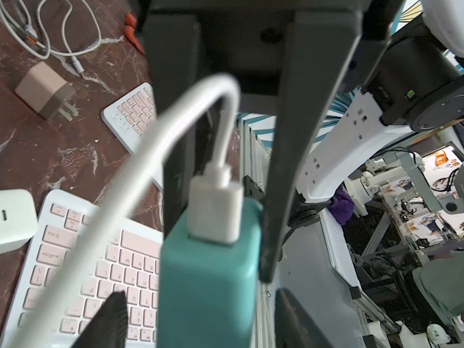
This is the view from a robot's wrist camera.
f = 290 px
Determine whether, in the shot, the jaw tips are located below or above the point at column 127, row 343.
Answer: In the shot, the jaw tips are above the point at column 127, row 343.
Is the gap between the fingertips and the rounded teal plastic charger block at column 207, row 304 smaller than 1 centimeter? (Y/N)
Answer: N
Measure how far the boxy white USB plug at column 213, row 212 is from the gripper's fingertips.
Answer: Right now, the boxy white USB plug at column 213, row 212 is 1.5 inches from the gripper tips.
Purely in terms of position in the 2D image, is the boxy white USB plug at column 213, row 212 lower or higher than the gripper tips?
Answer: In the 2D image, the boxy white USB plug at column 213, row 212 appears higher than the gripper tips.
